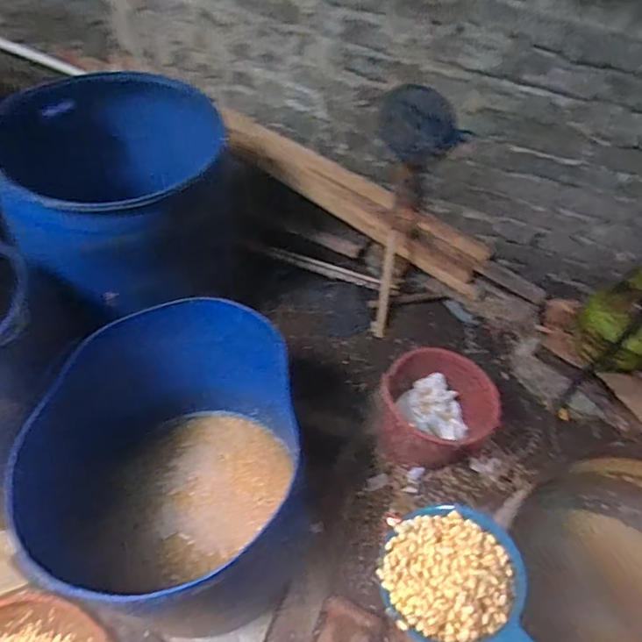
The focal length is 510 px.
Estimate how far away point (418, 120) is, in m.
1.638
